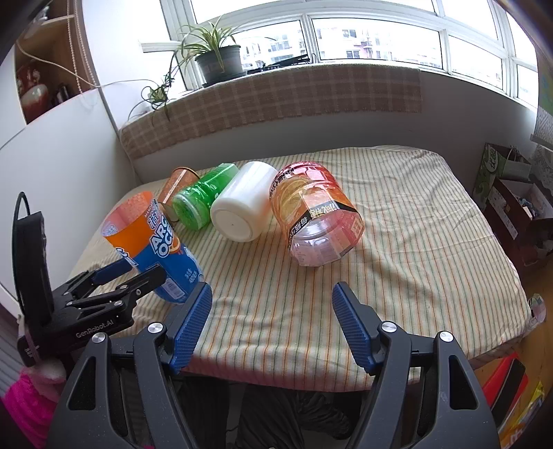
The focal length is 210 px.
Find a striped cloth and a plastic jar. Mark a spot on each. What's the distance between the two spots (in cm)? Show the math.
Striped cloth: at (429, 262), depth ≈ 19.1 cm
Plastic jar: at (321, 225), depth ≈ 18.8 cm
Gap in the image plane ≈ 14.0 cm
Depth gap = 19.1 − 18.8 = 0.3 cm
Straight-line distance = √(gap in the image plane² + depth gap²) = √(14.0² + 0.3²) = 14.0 cm
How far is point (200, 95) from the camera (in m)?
0.475
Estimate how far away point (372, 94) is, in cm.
40.3
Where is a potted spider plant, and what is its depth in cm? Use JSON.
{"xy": [219, 63], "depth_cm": 47.5}
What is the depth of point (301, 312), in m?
0.198
